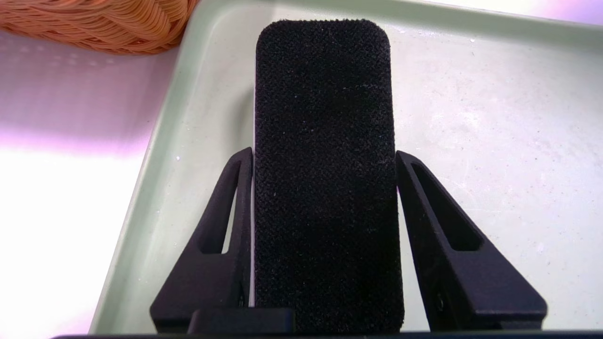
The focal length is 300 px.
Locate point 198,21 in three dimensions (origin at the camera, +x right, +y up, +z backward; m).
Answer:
(-0.059, 0.086, -0.172)

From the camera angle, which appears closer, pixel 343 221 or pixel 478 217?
pixel 343 221

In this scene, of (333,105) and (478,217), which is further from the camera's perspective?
(478,217)

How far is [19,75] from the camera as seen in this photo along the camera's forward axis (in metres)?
0.180

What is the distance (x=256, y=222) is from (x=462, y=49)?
15.2 centimetres

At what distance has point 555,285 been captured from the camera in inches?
5.61

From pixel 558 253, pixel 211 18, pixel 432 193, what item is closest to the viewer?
pixel 432 193

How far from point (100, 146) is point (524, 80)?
0.782 feet

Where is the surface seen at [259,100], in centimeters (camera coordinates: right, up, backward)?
(-1.6, 2.8, -11.9)

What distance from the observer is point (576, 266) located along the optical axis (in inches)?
5.67

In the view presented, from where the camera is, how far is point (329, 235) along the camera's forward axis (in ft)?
0.366

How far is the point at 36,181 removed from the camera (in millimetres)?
166

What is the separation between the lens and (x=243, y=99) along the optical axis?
169mm

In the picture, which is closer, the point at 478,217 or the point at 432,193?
the point at 432,193

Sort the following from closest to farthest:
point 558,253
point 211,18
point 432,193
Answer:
point 432,193 < point 558,253 < point 211,18

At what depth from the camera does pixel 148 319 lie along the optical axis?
145 millimetres

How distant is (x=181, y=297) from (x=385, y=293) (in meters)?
0.070

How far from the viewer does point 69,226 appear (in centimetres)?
15.9

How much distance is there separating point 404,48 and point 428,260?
12.7cm

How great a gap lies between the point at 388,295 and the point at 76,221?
16.0 centimetres

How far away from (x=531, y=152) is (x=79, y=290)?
242 mm

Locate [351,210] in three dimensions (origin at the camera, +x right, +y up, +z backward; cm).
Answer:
(1.9, -1.4, -11.3)

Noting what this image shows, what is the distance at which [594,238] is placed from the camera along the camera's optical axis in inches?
5.77
